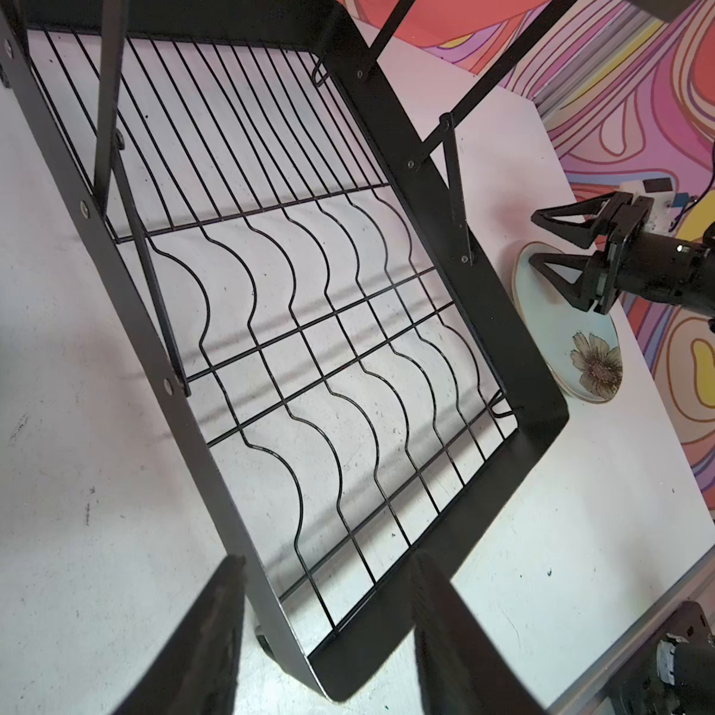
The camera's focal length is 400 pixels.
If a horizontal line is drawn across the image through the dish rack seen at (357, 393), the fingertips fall below it.
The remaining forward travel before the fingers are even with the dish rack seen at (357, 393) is 7.8 in.
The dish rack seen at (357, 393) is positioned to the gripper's right.
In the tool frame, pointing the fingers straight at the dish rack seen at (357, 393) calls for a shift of 1.0 in right and 3.0 in down.
